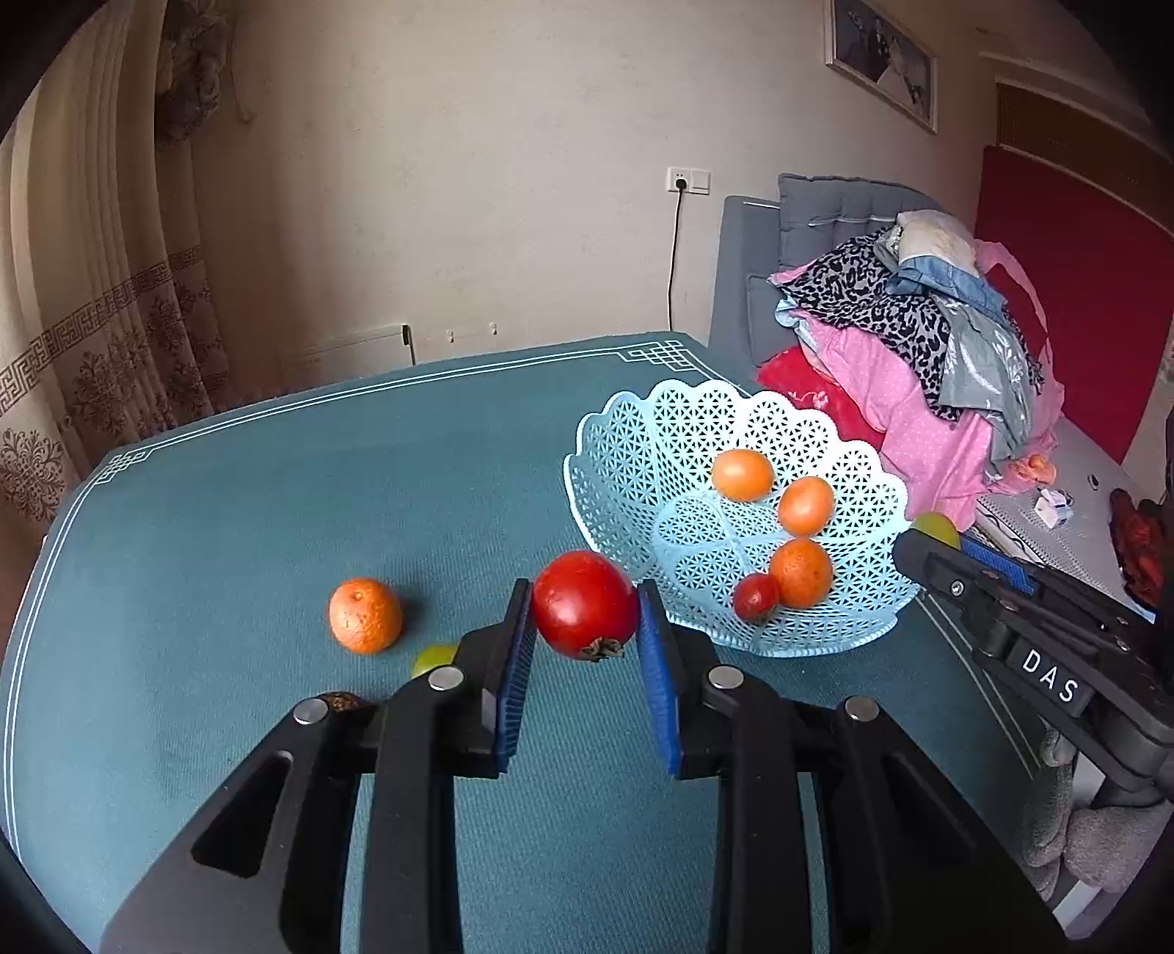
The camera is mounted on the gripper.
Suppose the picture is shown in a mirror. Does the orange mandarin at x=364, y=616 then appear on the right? yes
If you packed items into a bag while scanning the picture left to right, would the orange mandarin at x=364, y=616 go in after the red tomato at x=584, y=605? no
